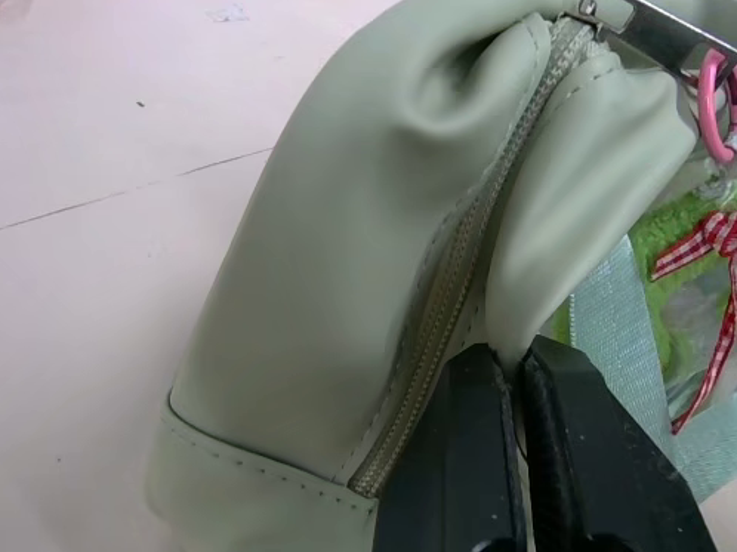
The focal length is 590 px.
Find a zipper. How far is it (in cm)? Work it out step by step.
Location: (421, 366)
Endpoints: (359, 493), (575, 21)
Apparent size = √((575 − 359)² + (493 − 21)²) = 519 px
Physical size ≈ 9.1 cm
Distance from the camera = focal length × physical size / apparent size = 590 × 9.1 / 519 = 10.3 cm
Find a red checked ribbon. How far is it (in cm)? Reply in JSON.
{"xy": [733, 233], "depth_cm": 13.7}
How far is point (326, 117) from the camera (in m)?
0.085
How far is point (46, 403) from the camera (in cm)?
16.6
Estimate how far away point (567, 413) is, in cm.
7.1
